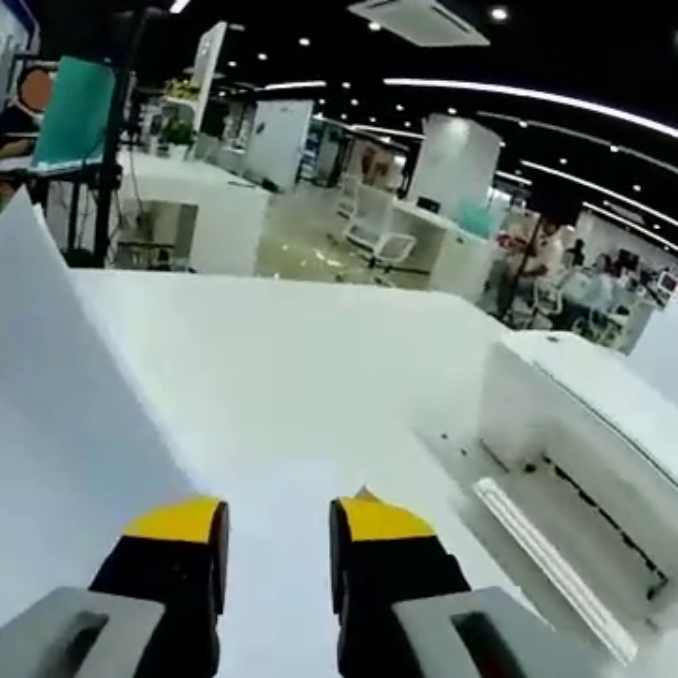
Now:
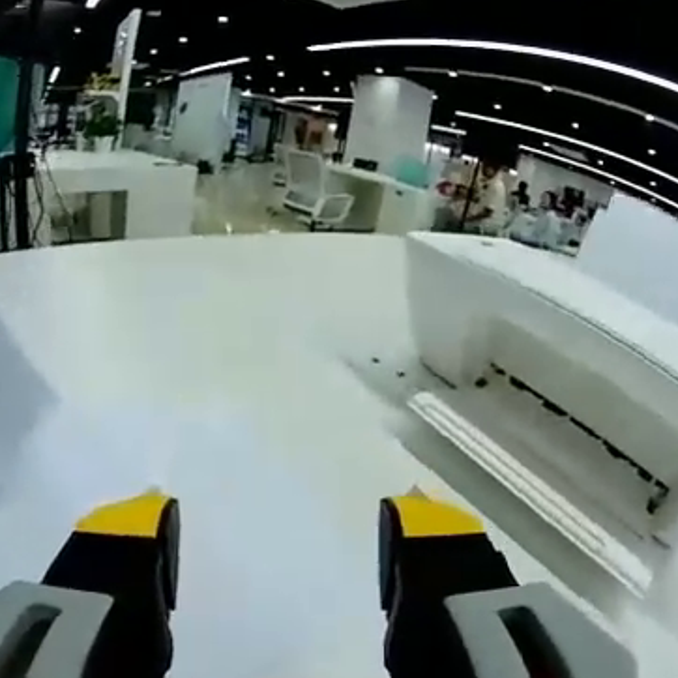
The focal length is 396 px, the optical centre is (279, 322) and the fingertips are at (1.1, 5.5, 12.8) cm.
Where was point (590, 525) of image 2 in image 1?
[598, 603]
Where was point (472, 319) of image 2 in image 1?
[532, 415]
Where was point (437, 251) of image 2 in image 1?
[512, 352]
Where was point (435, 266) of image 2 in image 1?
[507, 365]
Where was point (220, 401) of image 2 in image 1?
[301, 458]
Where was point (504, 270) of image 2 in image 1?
[563, 376]
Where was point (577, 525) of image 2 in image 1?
[588, 603]
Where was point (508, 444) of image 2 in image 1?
[547, 530]
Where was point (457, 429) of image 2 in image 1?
[510, 515]
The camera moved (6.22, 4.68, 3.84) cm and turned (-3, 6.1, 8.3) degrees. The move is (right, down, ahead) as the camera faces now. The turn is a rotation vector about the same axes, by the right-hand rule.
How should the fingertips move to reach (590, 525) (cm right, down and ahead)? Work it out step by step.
Match in image 1: (598, 603)
Lens distortion: too large to triangulate
Estimated depth ~ 18.7 cm
Right of the camera ~ 22.3 cm
Down from the camera ~ 14.5 cm
From the fingertips = (right, down, depth) - fingertips = (22.3, 14.5, 18.7) - (1.1, 5.5, 12.8) = (21.2, 9.0, 5.9) cm
Is that point where the fingertips would close? no
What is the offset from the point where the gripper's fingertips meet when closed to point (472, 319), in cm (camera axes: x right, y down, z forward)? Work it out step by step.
Match in image 1: (532, 415)
Lens distortion: too large to triangulate
Estimated depth ~ 31.5 cm
Right of the camera ~ 16.9 cm
Down from the camera ~ -0.3 cm
From the fingertips = (right, down, depth) - fingertips = (16.9, -0.3, 31.5) - (1.1, 5.5, 12.8) = (15.8, -5.8, 18.7) cm
Is that point where the fingertips would close? no
